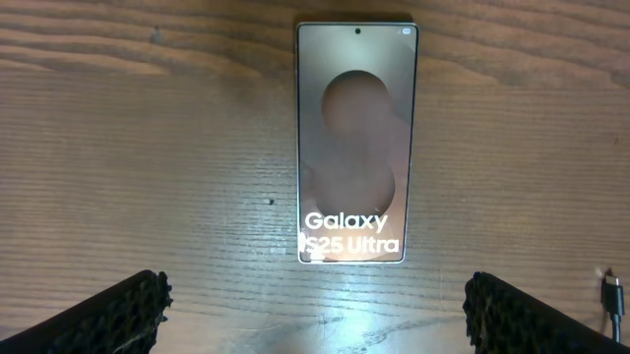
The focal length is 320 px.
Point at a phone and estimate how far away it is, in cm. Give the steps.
Pixel: (357, 55)
Endpoints: (357, 23), (357, 262)
Size in the image = 262 - 23 = 239 px
Real size ≈ 16.0 cm
Distance = focal length × real size / size in the image = 320 × 16.0 / 239 = 21.4 cm
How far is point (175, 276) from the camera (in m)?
0.24
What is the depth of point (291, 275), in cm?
24.2
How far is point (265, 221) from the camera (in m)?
0.23
